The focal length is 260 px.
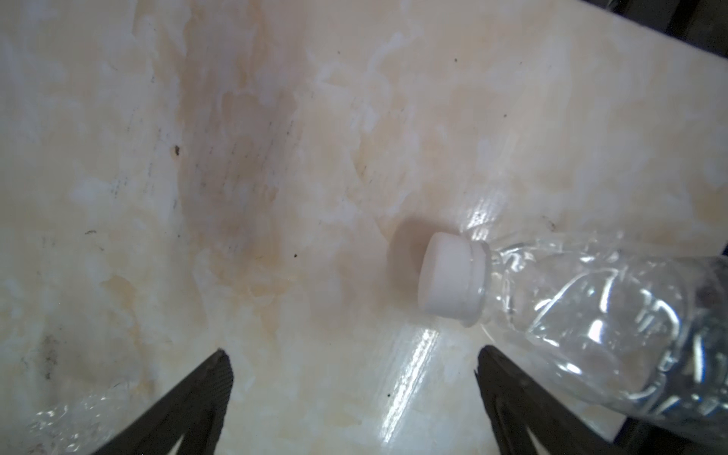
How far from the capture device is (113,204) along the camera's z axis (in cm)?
13.5

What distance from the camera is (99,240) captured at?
13.7cm

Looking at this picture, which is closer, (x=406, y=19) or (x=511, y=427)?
(x=511, y=427)

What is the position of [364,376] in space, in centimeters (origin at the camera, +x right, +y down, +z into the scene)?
(0.6, 7.8, 13.3)

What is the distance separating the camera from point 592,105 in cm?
11.2

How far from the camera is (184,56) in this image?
4.88 inches

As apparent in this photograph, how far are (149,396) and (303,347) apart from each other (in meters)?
0.10

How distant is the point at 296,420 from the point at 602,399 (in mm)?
152

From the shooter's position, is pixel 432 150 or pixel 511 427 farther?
pixel 432 150

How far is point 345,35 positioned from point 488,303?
0.14m

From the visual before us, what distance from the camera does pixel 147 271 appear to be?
13.7 centimetres

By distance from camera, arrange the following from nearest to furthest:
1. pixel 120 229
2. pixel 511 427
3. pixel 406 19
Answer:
pixel 511 427 < pixel 406 19 < pixel 120 229

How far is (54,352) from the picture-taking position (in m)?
0.15

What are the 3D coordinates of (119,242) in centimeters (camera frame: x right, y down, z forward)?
(-12.5, 1.4, 13.7)

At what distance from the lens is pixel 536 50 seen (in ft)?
0.37

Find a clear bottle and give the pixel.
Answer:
(590, 315)

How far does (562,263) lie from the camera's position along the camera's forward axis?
11.9 centimetres
